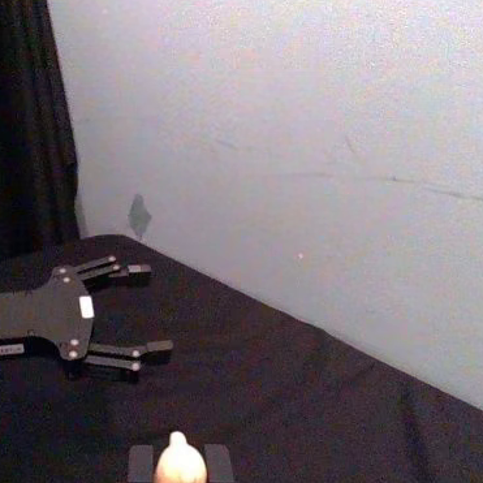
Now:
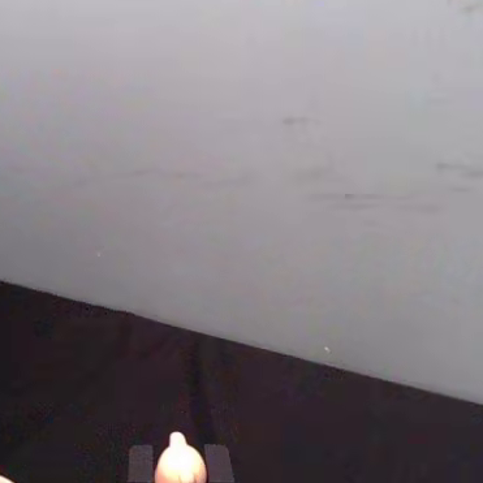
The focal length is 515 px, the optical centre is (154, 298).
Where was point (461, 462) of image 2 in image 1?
out of view
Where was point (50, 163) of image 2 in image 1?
[275, 147]
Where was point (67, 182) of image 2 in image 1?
[289, 172]
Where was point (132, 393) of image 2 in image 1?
[331, 426]
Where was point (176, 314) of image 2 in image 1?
[380, 344]
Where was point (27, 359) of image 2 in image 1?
[204, 352]
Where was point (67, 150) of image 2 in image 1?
[303, 137]
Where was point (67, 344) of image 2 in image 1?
[248, 346]
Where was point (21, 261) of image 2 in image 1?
[199, 241]
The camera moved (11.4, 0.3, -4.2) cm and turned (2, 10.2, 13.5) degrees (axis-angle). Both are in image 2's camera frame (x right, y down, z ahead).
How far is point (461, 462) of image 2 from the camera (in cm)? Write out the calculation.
Match in image 1: out of view, so can't triangulate
Depth by eye ~ 34.6 cm
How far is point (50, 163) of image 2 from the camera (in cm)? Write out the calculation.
Match in image 1: (275, 147)
Lens distortion: small
Corrected for the turn = (275, 147) rotated by (-2, -10.2, -13.5) degrees = (146, 156)
Parallax in x = 146 - 50 = 96 px
Pixels from centre = 146 - 154 = -8 px
Depth = (focal length * move right - pixels from centre * move ahead) / parallax = (515 * 11.4 - (-8) * (-4.2)) / 96 = (5871 - 33.6) / 96 = 5837.4 / 96 = 60.8 cm
